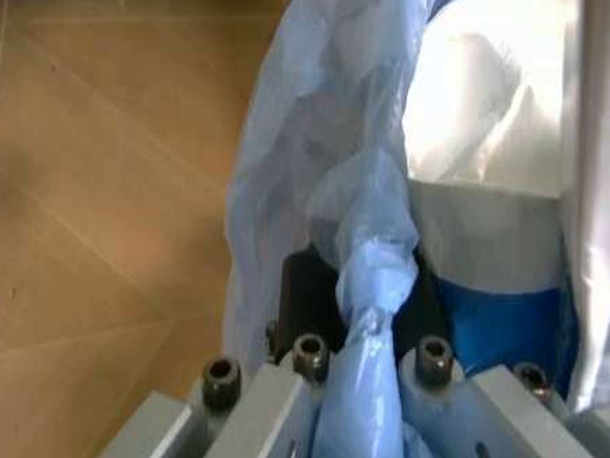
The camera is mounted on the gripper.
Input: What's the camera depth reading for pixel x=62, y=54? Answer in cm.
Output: 63.8 cm
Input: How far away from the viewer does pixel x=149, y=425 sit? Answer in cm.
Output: 8.0 cm
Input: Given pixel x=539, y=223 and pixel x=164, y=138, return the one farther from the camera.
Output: pixel x=164, y=138
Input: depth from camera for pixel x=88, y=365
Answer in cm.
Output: 45.7 cm
